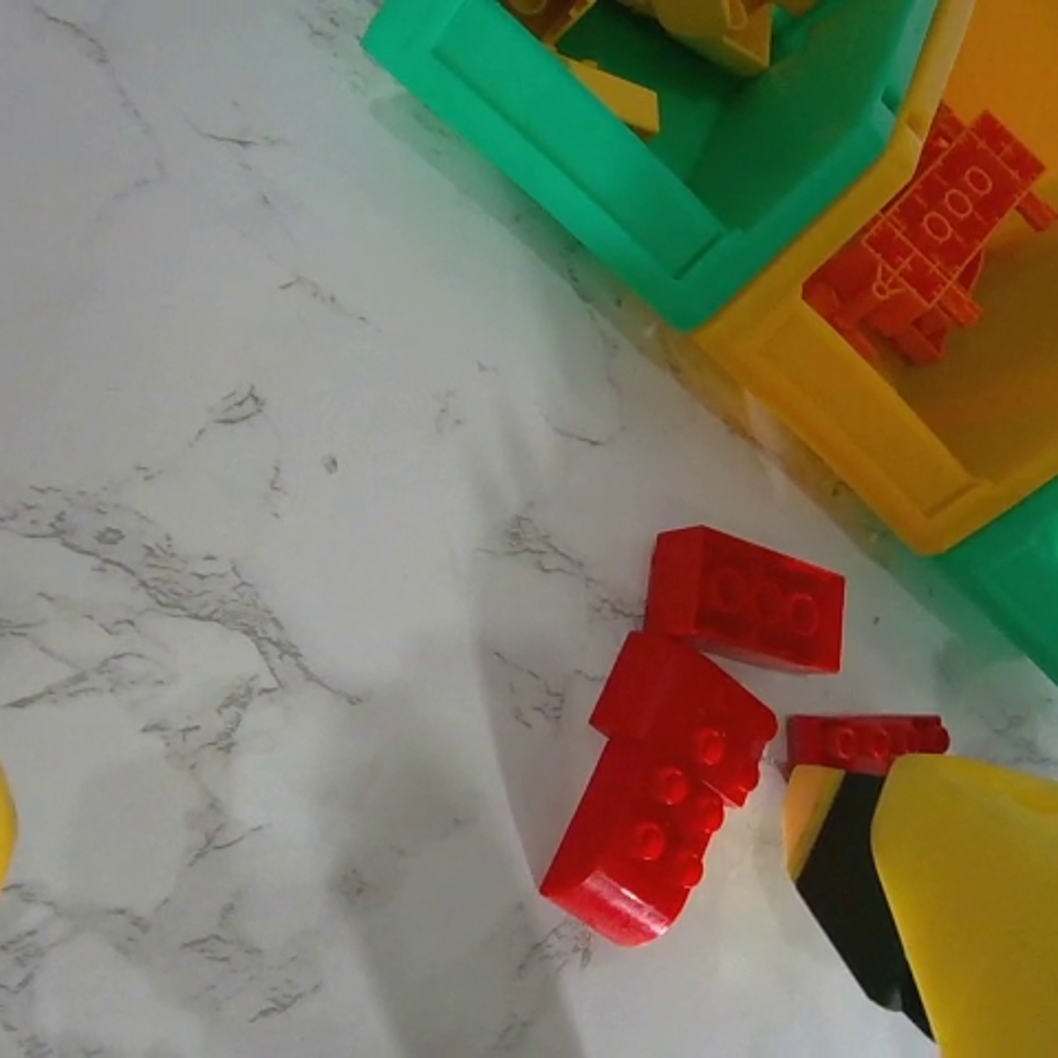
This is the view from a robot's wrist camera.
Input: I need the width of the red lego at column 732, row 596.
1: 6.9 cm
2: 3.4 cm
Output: 2
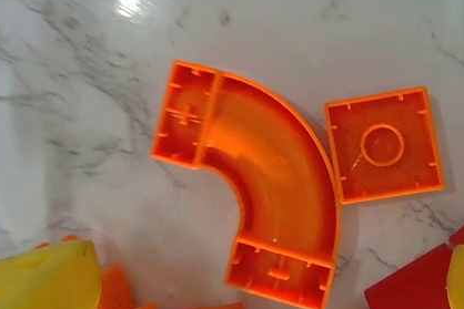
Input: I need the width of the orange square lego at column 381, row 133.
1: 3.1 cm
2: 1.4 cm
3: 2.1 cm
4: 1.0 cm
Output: 1
